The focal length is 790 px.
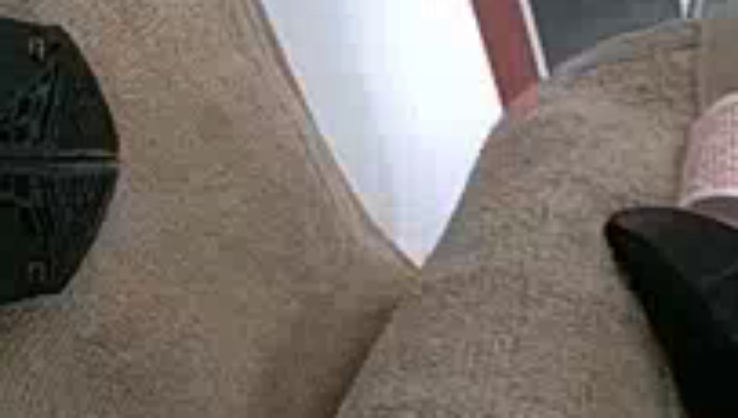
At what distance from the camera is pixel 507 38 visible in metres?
2.831

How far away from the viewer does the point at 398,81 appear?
0.369 metres

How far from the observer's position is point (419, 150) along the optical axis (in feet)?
1.246

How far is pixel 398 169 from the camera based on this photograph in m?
0.363

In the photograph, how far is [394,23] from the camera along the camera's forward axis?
0.369 metres

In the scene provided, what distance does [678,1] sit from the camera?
21.037 feet

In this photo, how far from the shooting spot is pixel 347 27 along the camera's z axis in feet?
1.097
